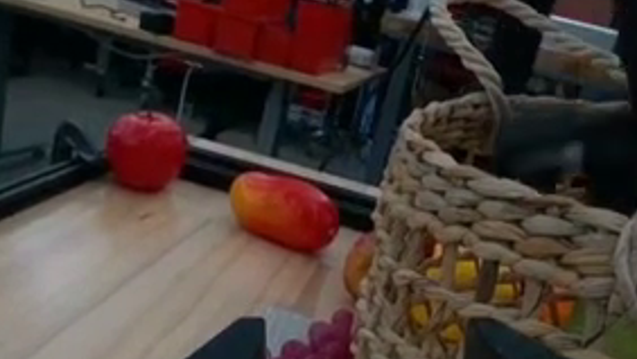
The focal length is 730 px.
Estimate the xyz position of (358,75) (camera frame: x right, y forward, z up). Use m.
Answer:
(0.128, 2.434, 0.338)

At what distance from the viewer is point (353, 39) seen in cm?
264.7

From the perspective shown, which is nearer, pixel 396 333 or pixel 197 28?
pixel 396 333

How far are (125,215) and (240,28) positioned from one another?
5.342ft

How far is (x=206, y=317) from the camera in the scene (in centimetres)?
50.9

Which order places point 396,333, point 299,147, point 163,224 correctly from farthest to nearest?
point 299,147
point 163,224
point 396,333

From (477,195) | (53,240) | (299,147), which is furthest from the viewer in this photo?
(299,147)

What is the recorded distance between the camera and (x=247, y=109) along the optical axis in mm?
3323

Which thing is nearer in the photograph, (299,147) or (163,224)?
(163,224)

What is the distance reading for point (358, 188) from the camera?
2.781 feet

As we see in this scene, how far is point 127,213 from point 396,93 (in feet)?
6.548

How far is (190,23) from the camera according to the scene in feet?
7.429

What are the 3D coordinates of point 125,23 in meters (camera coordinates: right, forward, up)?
(-0.611, 2.334, 0.490)

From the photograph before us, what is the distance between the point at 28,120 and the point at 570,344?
11.659 feet

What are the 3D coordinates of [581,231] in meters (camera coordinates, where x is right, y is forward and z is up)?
(0.070, 0.195, -0.014)

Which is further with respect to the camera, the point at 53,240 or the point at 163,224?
the point at 163,224

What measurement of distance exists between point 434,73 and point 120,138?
190.7 centimetres

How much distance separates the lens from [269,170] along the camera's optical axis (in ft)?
2.755

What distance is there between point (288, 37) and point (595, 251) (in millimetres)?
2099

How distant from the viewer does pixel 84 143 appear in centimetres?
74.9

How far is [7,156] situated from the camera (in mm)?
3057

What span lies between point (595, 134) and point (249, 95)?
305.2cm

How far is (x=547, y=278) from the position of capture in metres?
0.196
